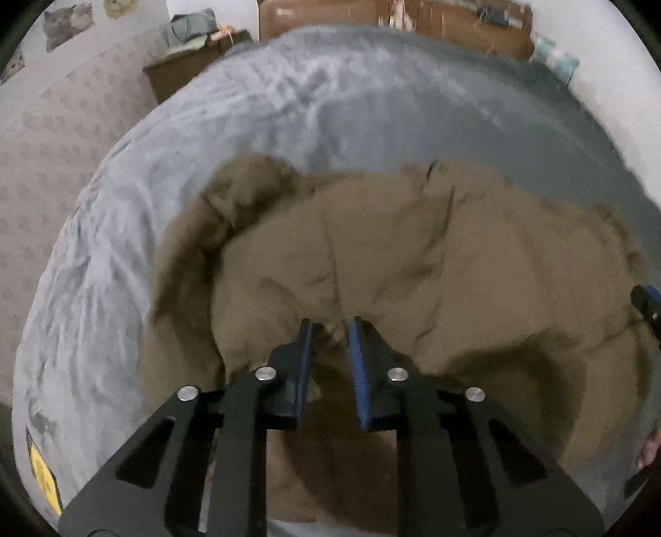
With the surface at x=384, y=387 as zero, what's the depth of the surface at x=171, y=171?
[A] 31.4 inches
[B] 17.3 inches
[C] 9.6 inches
[C] 9.6 inches
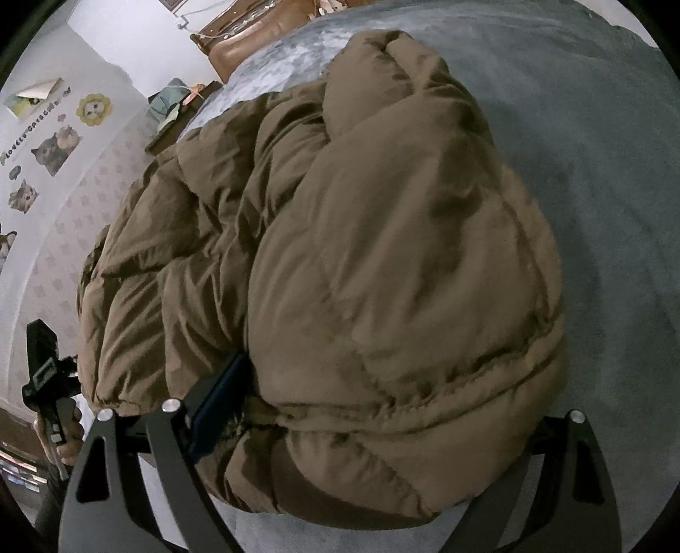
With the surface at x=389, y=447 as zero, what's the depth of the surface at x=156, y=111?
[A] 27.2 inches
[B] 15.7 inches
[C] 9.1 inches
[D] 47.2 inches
[D] 47.2 inches
